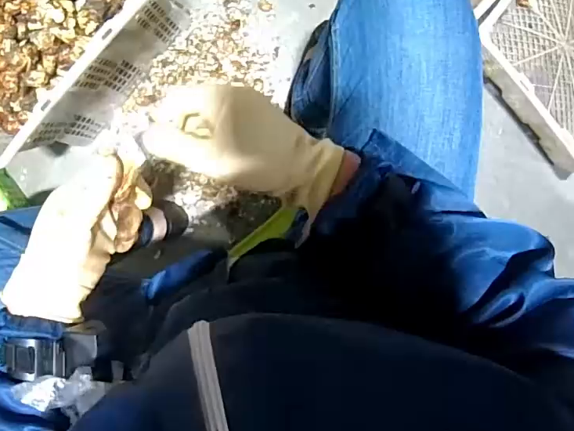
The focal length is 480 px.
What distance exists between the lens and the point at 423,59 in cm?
37.3

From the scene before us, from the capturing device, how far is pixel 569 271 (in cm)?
84.1

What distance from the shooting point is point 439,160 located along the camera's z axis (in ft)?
1.321

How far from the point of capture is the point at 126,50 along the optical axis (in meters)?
0.665

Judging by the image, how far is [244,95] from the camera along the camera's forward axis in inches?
13.33

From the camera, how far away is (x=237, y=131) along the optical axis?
0.330 metres

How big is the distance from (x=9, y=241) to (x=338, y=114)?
0.373 metres

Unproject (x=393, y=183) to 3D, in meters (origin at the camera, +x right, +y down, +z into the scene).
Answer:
(0.076, -0.023, 0.337)

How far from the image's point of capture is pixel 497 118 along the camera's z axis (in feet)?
2.860

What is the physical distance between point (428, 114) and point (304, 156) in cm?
13.0

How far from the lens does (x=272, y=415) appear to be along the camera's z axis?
0.185 meters

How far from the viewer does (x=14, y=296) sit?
13.12 inches

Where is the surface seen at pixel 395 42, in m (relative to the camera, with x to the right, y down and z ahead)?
(0.095, -0.142, 0.378)

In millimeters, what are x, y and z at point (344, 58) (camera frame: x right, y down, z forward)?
(57, -145, 431)
